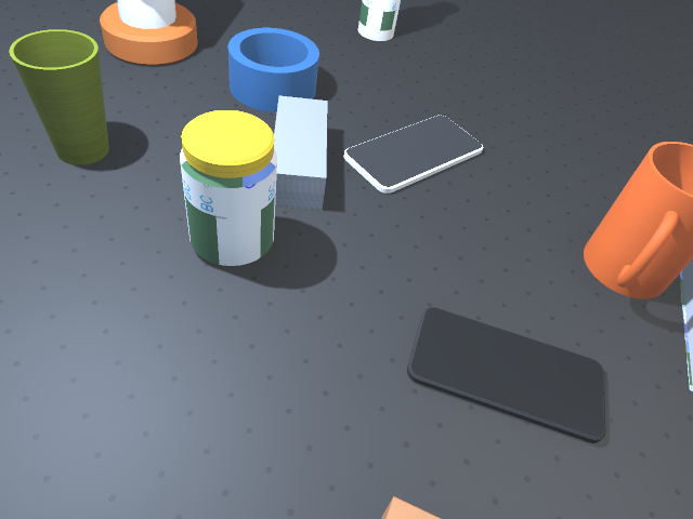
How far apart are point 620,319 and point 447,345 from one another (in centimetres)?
16.8

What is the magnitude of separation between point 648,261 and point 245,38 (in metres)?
0.470

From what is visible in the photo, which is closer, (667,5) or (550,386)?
(550,386)

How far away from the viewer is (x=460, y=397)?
1.288 ft

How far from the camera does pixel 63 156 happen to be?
500 mm

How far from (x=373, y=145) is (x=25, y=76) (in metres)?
0.319

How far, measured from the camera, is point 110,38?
617 millimetres

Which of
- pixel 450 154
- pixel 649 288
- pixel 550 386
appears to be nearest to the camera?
pixel 550 386

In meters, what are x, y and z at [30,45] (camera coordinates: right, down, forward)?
(-0.267, -0.181, 0.458)

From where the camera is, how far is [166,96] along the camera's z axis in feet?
1.961

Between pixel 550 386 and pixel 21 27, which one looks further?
pixel 21 27

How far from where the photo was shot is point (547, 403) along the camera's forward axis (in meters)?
0.392

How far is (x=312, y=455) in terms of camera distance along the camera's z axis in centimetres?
35.3

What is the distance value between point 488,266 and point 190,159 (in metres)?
0.273

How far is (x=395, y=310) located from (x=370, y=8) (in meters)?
0.471

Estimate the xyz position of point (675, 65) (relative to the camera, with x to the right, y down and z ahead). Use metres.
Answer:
(0.501, -0.296, 0.824)

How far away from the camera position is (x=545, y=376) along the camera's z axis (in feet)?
1.336

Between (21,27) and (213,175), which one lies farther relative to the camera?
(21,27)

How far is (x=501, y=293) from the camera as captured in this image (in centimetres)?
46.9

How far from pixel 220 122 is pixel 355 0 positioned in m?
0.537

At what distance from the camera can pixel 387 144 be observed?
1.897 ft

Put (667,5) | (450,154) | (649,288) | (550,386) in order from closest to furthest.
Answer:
(550,386)
(649,288)
(450,154)
(667,5)

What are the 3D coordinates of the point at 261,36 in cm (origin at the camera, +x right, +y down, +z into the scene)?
(-9.8, -25.9, 62.6)
